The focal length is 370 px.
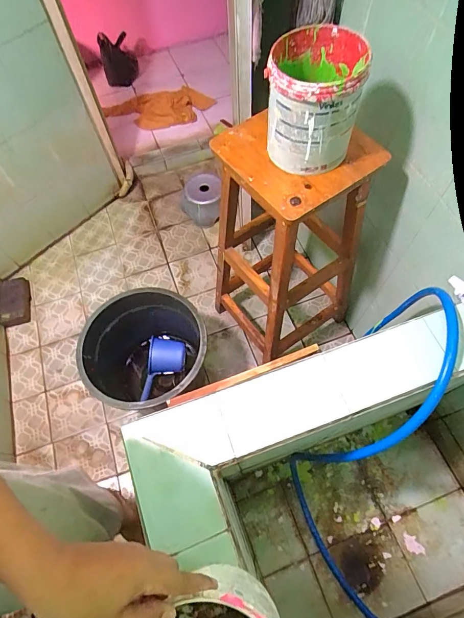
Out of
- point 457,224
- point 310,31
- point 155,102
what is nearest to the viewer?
point 310,31

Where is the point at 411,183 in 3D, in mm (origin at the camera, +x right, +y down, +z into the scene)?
(440, -309, 900)

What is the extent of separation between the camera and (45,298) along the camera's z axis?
5.691ft

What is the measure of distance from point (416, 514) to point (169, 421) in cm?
95.5

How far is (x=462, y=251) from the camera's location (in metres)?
0.887

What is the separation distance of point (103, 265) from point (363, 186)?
128.3 centimetres

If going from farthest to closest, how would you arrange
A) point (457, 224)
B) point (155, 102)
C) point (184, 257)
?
point (155, 102) > point (184, 257) > point (457, 224)

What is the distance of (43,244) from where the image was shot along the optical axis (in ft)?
6.228

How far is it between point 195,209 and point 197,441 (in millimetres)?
1420

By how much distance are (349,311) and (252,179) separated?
798mm

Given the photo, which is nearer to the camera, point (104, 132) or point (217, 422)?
point (217, 422)

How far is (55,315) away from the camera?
1.659m

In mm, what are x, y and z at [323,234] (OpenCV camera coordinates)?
(281, -228, 1125)

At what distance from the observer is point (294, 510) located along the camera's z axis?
1112 millimetres

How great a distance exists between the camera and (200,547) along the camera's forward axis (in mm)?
533

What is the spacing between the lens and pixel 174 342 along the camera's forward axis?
1404 mm

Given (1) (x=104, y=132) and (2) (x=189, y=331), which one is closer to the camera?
(2) (x=189, y=331)

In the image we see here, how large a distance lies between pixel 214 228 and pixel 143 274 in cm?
41.5

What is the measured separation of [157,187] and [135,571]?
6.457 feet

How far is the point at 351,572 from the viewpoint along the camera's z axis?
1054 mm

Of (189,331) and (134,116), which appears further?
(134,116)

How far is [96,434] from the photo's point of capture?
1373mm

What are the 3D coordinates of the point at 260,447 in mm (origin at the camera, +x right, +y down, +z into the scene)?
(46, 224, 594)
